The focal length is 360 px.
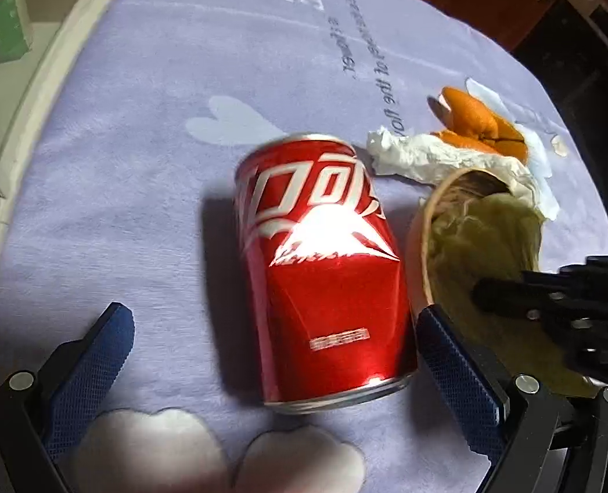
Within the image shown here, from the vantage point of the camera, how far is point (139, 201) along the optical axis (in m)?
0.145

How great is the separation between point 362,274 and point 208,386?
0.074 meters

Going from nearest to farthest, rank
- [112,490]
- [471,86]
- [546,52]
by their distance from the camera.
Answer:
[112,490], [471,86], [546,52]

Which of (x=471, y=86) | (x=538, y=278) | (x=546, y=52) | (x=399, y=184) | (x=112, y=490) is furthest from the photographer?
(x=546, y=52)

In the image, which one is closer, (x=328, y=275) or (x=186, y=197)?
(x=328, y=275)

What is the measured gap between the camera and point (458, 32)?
36.7 cm

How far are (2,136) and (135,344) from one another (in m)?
0.701

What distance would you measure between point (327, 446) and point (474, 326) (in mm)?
92

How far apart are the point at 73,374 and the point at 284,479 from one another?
0.098 metres

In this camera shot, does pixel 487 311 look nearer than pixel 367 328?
No

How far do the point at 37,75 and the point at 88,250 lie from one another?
79.7 centimetres

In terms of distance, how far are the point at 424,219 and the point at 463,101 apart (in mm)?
157

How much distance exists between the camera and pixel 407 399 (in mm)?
158

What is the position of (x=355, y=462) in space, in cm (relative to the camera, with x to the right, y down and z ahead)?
(2.5, 9.7, 13.8)

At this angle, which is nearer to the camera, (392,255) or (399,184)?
(392,255)

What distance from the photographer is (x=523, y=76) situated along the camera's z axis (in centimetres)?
40.8

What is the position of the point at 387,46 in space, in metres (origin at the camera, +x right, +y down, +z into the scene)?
(0.078, -0.175, 0.276)

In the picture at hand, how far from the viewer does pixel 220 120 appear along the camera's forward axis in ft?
0.583

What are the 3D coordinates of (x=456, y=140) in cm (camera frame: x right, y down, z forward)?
(10.9, -7.2, 22.9)

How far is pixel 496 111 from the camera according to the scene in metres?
0.306

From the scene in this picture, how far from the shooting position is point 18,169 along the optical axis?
1.792 ft

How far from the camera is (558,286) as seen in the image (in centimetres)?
13.4

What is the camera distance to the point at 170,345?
129 millimetres
